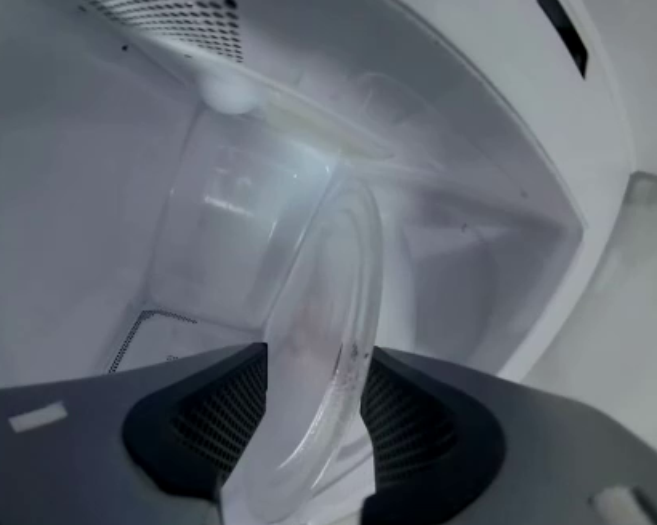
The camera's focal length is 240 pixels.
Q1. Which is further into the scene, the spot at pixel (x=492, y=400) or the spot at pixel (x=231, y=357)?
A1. The spot at pixel (x=231, y=357)

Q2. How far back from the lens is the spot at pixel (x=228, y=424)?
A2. 2.8 inches

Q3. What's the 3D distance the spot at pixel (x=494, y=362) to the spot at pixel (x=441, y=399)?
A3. 1.6 inches

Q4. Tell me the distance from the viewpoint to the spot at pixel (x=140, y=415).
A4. 1.7 inches

